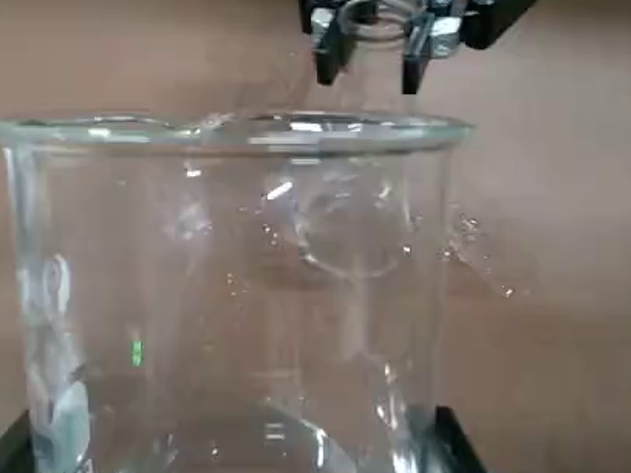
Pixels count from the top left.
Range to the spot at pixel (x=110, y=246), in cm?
17.4 centimeters.
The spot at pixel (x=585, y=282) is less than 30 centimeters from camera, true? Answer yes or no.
No.
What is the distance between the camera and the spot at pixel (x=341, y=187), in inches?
8.9 inches.
